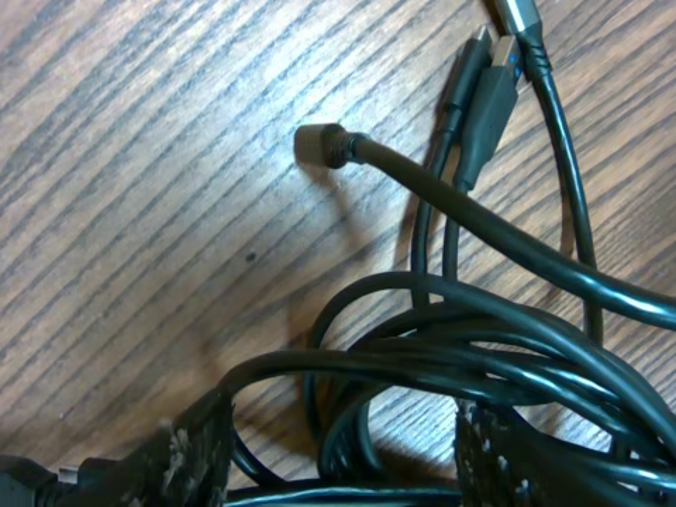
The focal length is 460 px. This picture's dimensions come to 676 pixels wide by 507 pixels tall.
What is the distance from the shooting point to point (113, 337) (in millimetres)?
140

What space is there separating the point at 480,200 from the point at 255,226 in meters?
0.072

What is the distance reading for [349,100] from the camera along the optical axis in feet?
0.466

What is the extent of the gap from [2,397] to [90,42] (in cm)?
10.9

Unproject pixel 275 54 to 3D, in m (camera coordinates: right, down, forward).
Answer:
(-0.019, -0.061, 0.139)

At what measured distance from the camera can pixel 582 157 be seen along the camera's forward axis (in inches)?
5.86

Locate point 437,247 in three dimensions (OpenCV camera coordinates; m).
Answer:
(0.032, -0.002, 0.146)

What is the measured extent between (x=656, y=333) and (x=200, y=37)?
0.586 ft

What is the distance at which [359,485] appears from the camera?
0.137 meters

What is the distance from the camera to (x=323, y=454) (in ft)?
0.437

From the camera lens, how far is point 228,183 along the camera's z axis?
0.140 m

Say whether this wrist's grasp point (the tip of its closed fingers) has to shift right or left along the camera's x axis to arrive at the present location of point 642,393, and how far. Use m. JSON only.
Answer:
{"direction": "right", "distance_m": 0.057}

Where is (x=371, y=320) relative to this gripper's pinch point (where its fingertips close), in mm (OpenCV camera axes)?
(9, -13, 51)

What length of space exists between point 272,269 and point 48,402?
0.078 meters

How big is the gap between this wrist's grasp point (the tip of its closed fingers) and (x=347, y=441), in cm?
4.5

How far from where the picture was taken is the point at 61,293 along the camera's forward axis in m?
0.138

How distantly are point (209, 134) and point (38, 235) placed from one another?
0.058 meters

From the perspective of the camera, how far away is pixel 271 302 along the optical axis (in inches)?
5.63

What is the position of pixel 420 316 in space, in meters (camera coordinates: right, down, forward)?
(0.020, 0.015, 0.113)

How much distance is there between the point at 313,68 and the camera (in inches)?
5.53

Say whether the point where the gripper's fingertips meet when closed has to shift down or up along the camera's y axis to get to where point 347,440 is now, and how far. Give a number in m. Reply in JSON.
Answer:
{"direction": "down", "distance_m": 0.021}

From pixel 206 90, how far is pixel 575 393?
0.416ft
